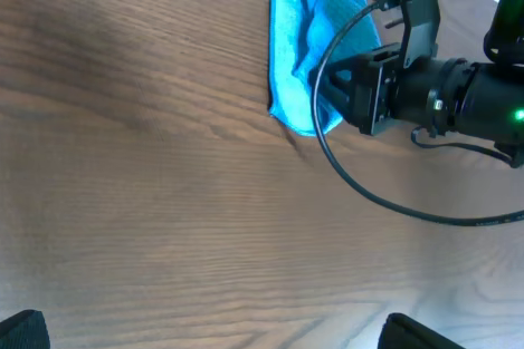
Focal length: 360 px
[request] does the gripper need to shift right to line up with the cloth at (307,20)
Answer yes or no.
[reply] Yes.
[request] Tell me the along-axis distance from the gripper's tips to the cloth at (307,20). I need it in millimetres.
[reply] About 386 mm.
